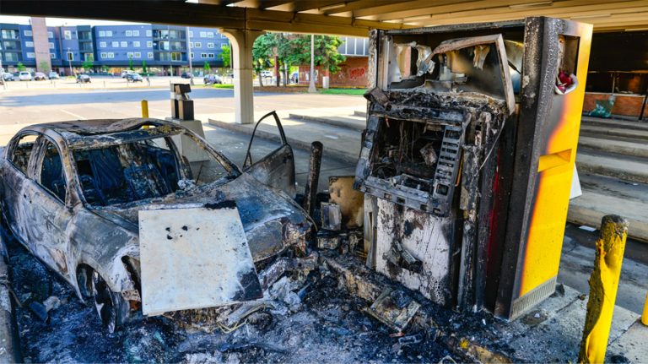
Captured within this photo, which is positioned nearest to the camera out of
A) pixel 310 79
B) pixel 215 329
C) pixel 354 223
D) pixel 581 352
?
pixel 581 352

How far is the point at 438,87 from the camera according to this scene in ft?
12.0

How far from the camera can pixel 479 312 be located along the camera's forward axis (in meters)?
3.45

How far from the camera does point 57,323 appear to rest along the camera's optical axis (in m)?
3.66

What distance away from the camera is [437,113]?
3189 mm

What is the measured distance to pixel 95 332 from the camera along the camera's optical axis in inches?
138

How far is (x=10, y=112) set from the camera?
1764cm

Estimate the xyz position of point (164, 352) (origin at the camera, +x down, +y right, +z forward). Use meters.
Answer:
(1.23, -1.15, 3.24)

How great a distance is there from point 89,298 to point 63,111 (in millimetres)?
16967

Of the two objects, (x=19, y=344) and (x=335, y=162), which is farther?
(x=335, y=162)

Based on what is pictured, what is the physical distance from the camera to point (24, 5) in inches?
403

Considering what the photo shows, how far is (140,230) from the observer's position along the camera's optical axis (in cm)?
339

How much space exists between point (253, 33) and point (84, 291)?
11617 mm

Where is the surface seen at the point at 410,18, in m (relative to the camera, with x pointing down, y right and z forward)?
(-5.51, 2.91, 15.14)

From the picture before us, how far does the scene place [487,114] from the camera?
9.77 ft

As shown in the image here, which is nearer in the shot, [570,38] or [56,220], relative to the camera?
[570,38]

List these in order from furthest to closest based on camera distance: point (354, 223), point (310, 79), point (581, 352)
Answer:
point (310, 79) > point (354, 223) > point (581, 352)

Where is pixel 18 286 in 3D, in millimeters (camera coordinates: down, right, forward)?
(983, -2874, 4227)

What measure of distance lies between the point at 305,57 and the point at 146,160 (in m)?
30.6

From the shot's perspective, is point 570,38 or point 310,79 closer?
point 570,38

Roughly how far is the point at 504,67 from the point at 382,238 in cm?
166

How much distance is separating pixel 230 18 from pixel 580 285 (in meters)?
11.7

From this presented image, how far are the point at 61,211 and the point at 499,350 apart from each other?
365cm
